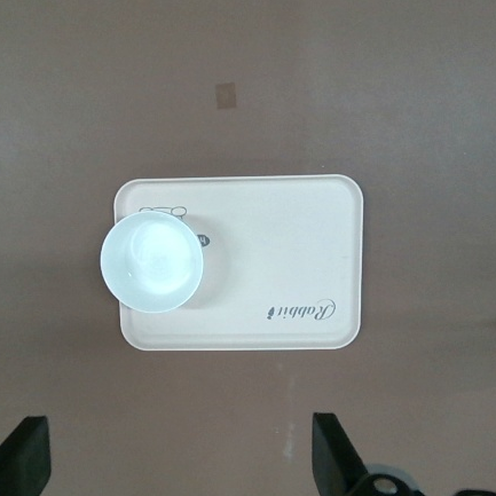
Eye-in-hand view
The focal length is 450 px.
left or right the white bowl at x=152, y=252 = left
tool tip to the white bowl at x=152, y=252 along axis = 38.8 cm
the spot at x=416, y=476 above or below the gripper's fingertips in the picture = below
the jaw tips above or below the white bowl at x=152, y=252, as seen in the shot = below
